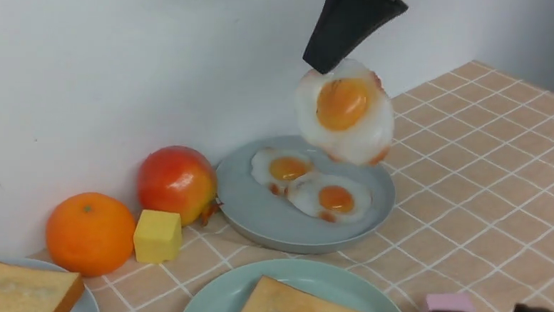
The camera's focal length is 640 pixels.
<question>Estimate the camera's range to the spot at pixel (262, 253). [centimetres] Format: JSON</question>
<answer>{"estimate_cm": 62.3}</answer>
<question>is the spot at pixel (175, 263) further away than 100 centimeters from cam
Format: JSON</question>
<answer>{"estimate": false}</answer>
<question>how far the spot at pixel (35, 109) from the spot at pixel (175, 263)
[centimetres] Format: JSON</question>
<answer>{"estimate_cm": 19.1}</answer>
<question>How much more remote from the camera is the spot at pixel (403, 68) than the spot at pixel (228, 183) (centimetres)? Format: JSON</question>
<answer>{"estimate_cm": 15.6}</answer>
